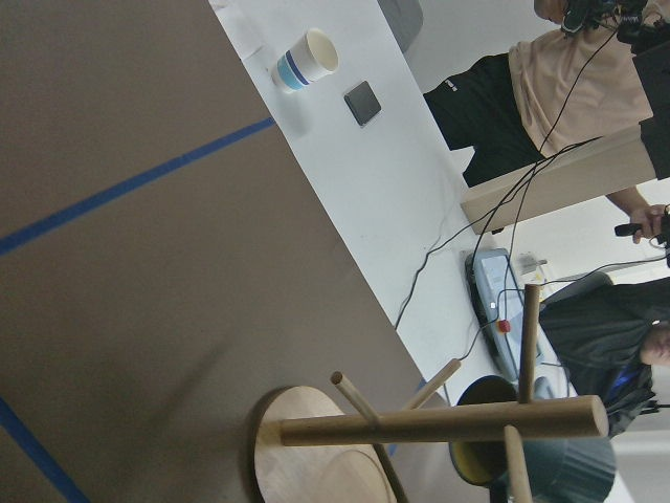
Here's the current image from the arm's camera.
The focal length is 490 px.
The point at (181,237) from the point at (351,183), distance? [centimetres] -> 47.1
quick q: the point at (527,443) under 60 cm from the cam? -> Yes.
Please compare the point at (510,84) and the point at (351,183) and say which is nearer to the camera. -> point at (351,183)
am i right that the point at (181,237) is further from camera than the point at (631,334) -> No.
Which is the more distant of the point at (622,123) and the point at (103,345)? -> point at (622,123)
